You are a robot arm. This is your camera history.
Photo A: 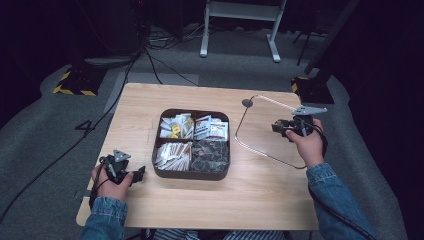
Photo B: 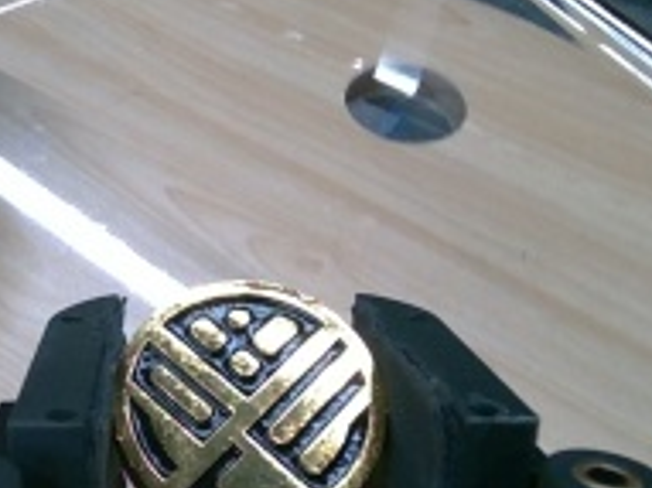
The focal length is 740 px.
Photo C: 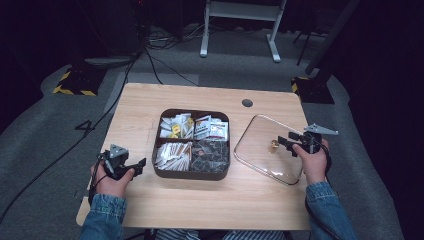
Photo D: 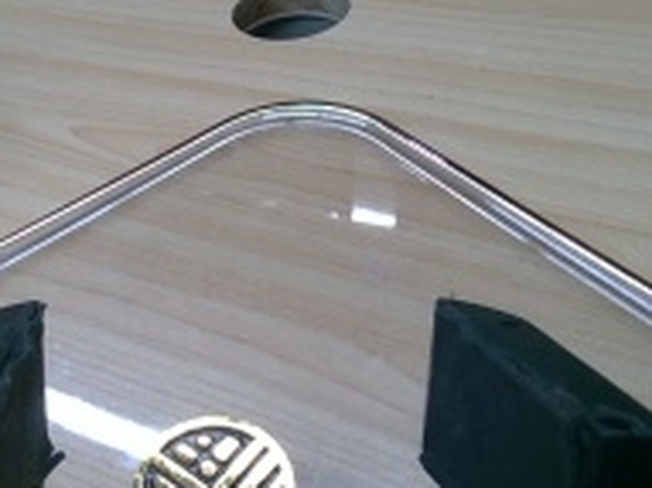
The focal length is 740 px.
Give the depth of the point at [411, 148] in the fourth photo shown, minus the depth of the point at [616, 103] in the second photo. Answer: -89 millimeters
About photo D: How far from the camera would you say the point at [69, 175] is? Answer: roughly 257 millimeters
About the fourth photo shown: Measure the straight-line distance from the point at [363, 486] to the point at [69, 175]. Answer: roughly 153 millimeters
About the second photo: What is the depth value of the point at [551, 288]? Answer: roughly 279 millimeters
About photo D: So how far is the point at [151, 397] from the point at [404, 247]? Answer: roughly 87 millimeters
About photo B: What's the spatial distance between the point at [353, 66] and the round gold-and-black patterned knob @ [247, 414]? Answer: roughly 277 millimeters
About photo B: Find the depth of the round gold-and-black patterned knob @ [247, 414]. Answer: roughly 86 millimeters
